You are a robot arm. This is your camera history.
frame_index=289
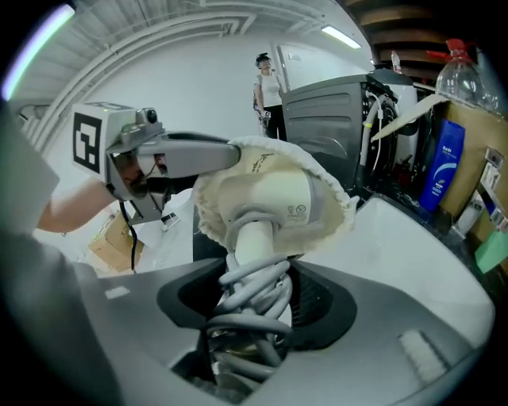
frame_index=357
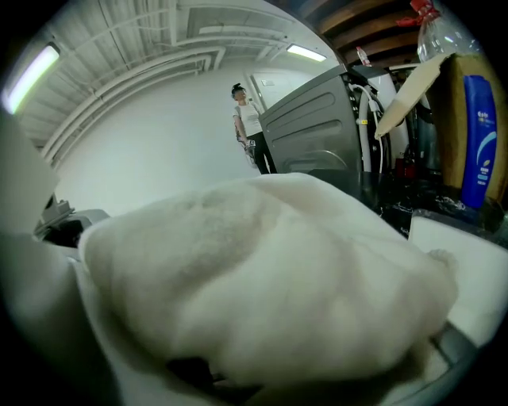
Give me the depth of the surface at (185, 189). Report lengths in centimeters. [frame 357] 166.5 cm
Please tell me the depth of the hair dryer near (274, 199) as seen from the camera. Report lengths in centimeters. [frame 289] 12.0 cm
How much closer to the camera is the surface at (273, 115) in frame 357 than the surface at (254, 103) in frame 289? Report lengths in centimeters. 95.1 cm
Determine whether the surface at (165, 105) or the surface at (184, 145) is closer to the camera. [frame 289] The surface at (184, 145)
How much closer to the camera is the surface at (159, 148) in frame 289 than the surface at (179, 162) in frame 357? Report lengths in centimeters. 145.5 cm
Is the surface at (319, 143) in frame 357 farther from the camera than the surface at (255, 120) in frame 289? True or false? False
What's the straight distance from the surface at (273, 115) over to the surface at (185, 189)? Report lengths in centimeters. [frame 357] 163.5 cm
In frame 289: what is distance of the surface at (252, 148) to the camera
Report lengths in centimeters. 11.8 cm
